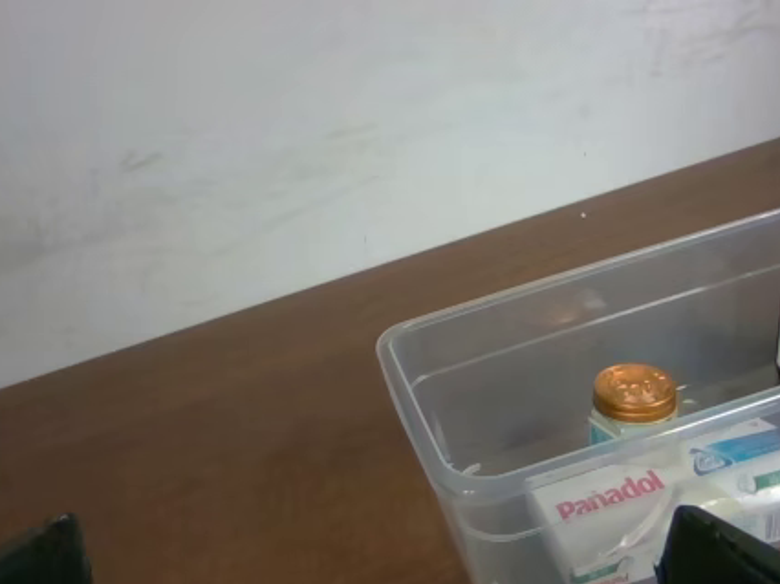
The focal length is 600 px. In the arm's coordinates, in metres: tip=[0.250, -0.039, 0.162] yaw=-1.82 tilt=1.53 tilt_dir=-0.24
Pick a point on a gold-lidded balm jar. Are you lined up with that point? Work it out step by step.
Gold-lidded balm jar: pixel (632, 401)
Spot straight below the gripper: below the image
Offset right in the image ≈ 0.101 m
Offset up in the image ≈ 0.170 m
Image right, in the arm's axes = (cos(yaw), sin(yaw)) = (cos(-1.82), sin(-1.82)) = (-0.247, -0.969)
Image up, in the arm's axes = (-sin(yaw), cos(yaw)) = (0.969, -0.247)
Move = offset right · image right + offset up · image up = 0.101 · (-0.247, -0.969) + 0.170 · (0.969, -0.247) = (0.140, -0.140) m
New position = tip + move = (0.250, -0.039) + (0.140, -0.140) = (0.390, -0.179) m
Distance to move = √(0.140² + (-0.140)²) = 0.198 m
Lined up (within 0.02 m)? 0.198 ≥ 0.02, so no
